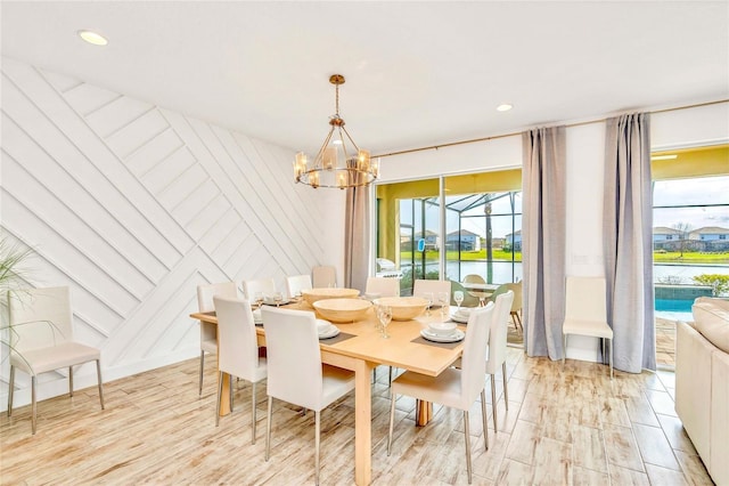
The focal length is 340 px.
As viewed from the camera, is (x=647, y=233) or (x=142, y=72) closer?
(x=142, y=72)

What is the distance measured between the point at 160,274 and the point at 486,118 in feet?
12.8

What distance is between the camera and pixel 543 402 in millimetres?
2814

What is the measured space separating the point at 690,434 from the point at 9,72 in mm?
5444

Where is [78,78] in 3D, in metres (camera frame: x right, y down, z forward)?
(-2.46, -1.41, 2.95)

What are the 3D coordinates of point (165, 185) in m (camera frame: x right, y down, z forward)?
(-2.09, -0.60, 3.60)

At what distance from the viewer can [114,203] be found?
3225 mm

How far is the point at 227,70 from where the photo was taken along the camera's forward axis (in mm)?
2768

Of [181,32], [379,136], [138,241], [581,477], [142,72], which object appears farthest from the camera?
[379,136]

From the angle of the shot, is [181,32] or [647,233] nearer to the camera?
[181,32]

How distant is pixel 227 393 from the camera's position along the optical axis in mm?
2586

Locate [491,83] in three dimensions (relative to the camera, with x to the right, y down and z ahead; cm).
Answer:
(111, -138, 299)

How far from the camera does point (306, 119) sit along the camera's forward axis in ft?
12.6

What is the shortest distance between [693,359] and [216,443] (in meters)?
3.06

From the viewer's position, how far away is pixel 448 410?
2.68 m

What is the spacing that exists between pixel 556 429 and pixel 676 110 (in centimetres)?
332

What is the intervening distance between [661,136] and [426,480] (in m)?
3.91

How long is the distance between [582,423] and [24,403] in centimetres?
428

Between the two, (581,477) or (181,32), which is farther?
(181,32)

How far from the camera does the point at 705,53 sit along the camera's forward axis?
2502 millimetres

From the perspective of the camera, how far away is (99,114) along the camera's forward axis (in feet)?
10.2

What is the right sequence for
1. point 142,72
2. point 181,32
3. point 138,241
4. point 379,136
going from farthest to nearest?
point 379,136 > point 138,241 > point 142,72 > point 181,32

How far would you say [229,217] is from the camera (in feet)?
13.9
